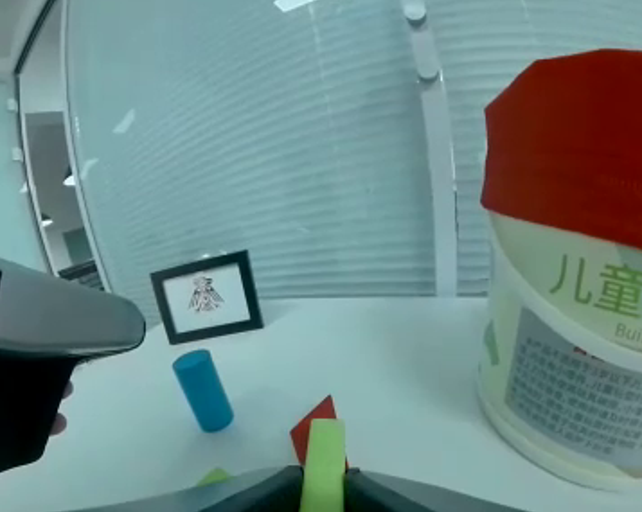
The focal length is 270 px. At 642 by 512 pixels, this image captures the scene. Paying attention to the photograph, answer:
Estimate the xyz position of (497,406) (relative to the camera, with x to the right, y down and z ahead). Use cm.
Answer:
(11.0, 8.7, 13.0)

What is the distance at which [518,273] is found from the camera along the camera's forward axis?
0.373ft

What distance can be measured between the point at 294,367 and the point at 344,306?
162 millimetres

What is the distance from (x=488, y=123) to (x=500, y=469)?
198mm

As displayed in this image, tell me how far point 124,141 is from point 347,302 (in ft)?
2.424

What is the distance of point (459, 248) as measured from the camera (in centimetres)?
39.5

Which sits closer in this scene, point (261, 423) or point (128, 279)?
point (261, 423)

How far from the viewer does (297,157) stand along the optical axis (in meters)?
0.481

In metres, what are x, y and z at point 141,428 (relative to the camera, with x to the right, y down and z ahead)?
(-0.164, 0.142, 0.182)

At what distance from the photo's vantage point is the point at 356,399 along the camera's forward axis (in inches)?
7.36

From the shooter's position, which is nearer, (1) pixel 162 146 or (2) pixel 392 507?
(2) pixel 392 507

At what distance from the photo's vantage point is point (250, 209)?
54.3 cm

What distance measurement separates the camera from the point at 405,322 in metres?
0.310

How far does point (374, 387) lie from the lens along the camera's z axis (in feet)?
0.655

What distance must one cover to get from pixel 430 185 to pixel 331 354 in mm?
296

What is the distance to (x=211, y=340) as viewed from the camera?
355 mm

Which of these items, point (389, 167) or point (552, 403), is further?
point (389, 167)
